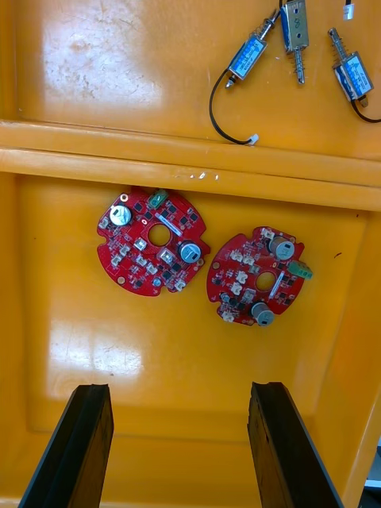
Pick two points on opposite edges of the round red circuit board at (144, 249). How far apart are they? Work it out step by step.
Real size ≈ 9.1 cm
Endpoints: (117, 283), (185, 200)
Apparent size = √((185 - 117)² + (283 - 200)²) = 107 px
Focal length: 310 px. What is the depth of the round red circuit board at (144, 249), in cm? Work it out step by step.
Distance from the camera = focal length · real size / apparent size = 310 · 9.1 / 107 = 26.4 cm
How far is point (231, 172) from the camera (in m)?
0.194
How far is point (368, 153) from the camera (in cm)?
25.5
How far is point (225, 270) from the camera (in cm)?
26.5
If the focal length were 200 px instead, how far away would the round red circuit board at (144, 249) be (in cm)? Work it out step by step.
Distance from the camera = focal length · real size / apparent size = 200 · 9.1 / 107 = 17.0 cm
